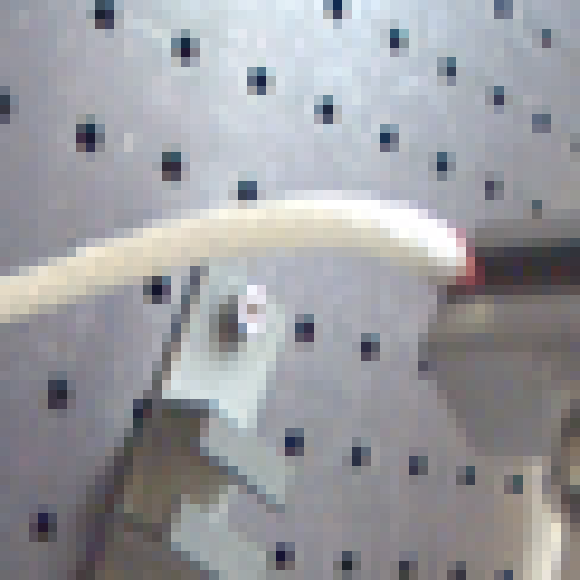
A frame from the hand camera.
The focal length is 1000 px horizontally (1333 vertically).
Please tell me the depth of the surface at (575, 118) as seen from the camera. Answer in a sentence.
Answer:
I'd estimate 36.9 centimeters.
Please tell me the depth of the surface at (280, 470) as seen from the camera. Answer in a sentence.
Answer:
I'd estimate 24.7 centimeters.
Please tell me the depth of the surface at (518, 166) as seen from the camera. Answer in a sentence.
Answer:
I'd estimate 34.7 centimeters.
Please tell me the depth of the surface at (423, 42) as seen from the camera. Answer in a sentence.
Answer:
I'd estimate 31.9 centimeters.
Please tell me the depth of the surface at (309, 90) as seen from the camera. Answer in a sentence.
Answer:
I'd estimate 29.0 centimeters.
